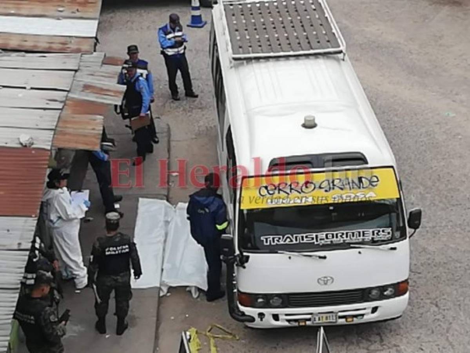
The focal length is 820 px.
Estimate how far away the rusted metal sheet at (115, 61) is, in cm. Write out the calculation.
Endpoints: (103, 59), (124, 61)
Actual size ≈ 28.5 cm
Apparent size = sqrt((124 - 103)^2 + (61 - 59)^2) = 21 px
Distance = focal length * actual size / apparent size = 820 * 28.5 / 21 = 1112.9 cm
